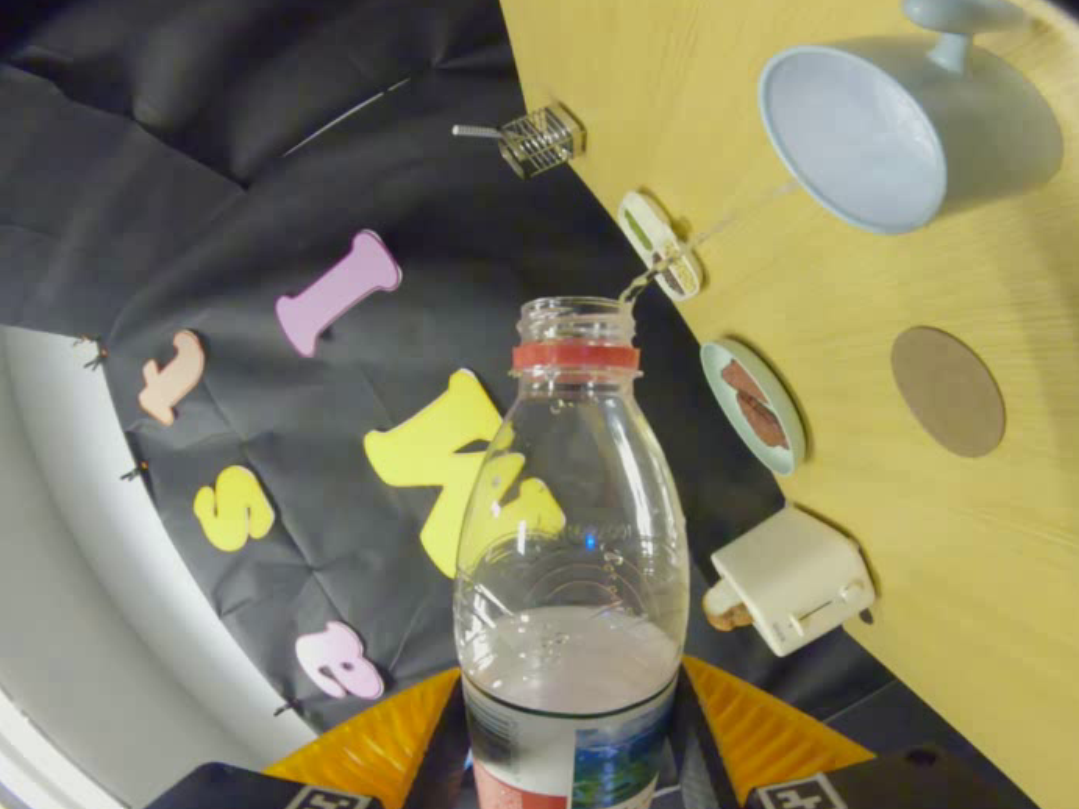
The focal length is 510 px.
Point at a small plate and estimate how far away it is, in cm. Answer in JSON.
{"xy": [725, 353], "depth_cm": 59.3}
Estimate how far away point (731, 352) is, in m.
0.545
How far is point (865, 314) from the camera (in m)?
0.297
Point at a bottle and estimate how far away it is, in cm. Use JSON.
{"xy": [572, 541], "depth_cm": 10.0}
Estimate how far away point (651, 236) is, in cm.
52.9
